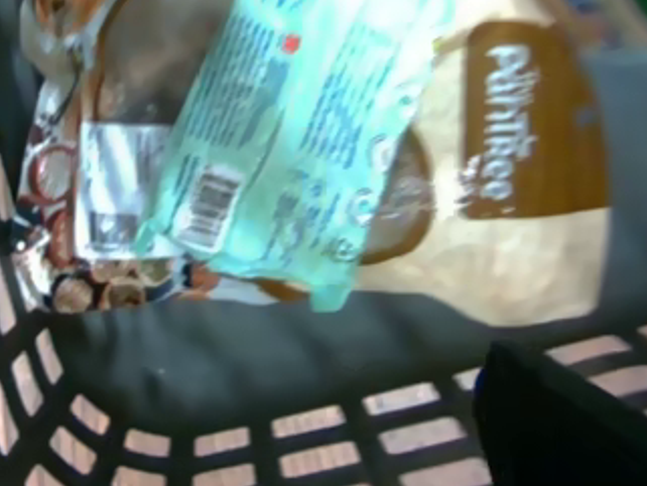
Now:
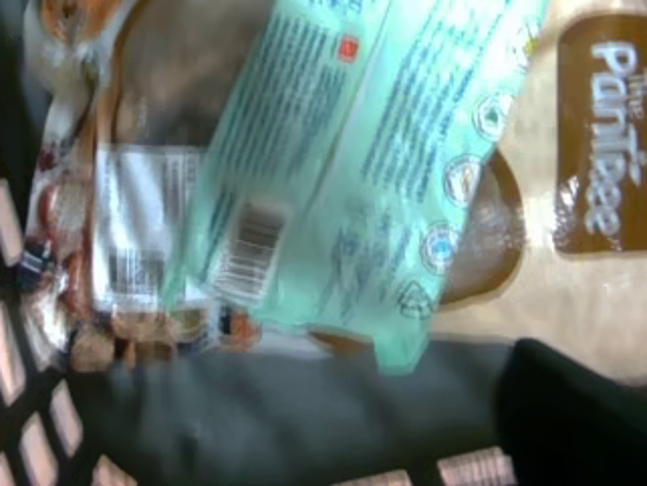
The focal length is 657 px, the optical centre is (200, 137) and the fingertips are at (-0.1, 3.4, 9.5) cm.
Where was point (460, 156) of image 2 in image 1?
[380, 134]
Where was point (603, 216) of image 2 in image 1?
[497, 187]
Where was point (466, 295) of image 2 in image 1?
[388, 252]
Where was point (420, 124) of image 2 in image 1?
[348, 106]
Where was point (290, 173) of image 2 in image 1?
[242, 146]
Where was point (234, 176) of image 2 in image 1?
[196, 148]
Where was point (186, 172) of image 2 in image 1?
[156, 144]
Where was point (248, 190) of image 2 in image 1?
[207, 160]
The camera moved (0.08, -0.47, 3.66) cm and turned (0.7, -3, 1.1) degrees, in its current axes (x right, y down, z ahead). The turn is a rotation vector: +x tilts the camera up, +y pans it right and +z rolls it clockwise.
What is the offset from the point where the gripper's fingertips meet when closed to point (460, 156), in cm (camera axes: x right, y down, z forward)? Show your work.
Match in image 1: (380, 134)
Lens distortion: small
Corrected for the turn = (380, 134) rotated by (-0.7, 3, -1.1) degrees = (418, 138)
Shift in x = 418 - 460 = -42 px
Pixels from centre = 418 - 200 = 218 px
Depth = (focal length * move right - pixels from centre * move ahead) / shift = (657 * 0.08 - 218 * 3.66) / (-42) = (52.56 - 797.88) / (-42) = -745.32 / (-42) = 17.7 cm
Right of the camera = (x - centre x) * depth / focal length = (460 - 200) * 17.7 / 657 = 7.0 cm
Down from the camera = (y - centre y) * depth / focal length = (156 - 137) * 17.7 / 657 = 0.5 cm
Offset = (right, down, depth) - fingertips = (7.0, 0.5, 17.7) - (-0.1, 3.4, 9.5) = (7.1, -2.9, 8.2) cm
If I closed now, would that point be between the fingertips? no
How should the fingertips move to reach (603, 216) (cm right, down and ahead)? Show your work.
Match in image 1: (497, 187)
Lens distortion: small
Corrected for the turn = (497, 187) rotated by (-0.7, 3, -1.1) degrees = (541, 190)
Shift in x = 541 - 603 = -62 px
Pixels from centre = 541 - 200 = 341 px
Depth = (focal length * move right - pixels from centre * move ahead) / shift = (657 * 0.08 - 341 * 3.66) / (-62) = (52.56 - 1248.06) / (-62) = -1195.5 / (-62) = 19.3 cm
Right of the camera = (x - centre x) * depth / focal length = (603 - 200) * 19.3 / 657 = 11.8 cm
Down from the camera = (y - centre y) * depth / focal length = (216 - 137) * 19.3 / 657 = 2.3 cm
Offset = (right, down, depth) - fingertips = (11.8, 2.3, 19.3) - (-0.1, 3.4, 9.5) = (11.9, -1.1, 9.8) cm
If I closed now, would that point be between the fingertips? no
